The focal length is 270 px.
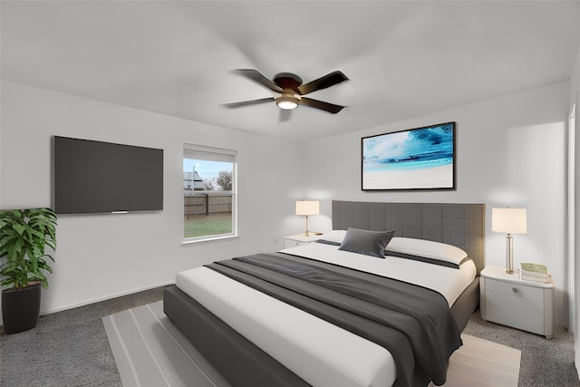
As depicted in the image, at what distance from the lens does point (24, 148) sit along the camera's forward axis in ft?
9.11

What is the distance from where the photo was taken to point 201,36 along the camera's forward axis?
194 centimetres

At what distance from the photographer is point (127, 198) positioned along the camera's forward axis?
11.2ft

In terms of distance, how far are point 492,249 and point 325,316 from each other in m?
2.58

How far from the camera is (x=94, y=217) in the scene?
3.22 meters

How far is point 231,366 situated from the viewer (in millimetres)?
1776

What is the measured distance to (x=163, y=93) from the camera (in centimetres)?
300

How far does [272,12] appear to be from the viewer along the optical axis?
5.56 ft

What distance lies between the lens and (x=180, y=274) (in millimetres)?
2734

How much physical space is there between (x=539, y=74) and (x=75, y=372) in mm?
4728

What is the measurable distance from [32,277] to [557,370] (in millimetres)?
4739

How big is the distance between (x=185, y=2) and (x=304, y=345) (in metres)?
2.12

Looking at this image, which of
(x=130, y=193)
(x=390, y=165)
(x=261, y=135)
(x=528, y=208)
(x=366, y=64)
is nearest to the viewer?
(x=366, y=64)

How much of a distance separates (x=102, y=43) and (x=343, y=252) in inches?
124

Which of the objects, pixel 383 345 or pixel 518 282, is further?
pixel 518 282

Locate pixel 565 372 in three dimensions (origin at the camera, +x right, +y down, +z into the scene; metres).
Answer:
(2.05, 1.33, 1.98)

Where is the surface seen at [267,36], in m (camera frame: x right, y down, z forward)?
(-0.16, -1.13, 1.93)

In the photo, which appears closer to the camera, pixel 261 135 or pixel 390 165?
pixel 390 165

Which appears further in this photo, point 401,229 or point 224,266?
point 401,229

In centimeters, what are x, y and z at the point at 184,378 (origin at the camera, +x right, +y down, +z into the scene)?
(-77, 134, 194)

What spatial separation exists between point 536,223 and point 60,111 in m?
5.33

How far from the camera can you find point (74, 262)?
3.07 metres

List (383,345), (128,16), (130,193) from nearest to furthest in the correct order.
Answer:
(383,345) → (128,16) → (130,193)
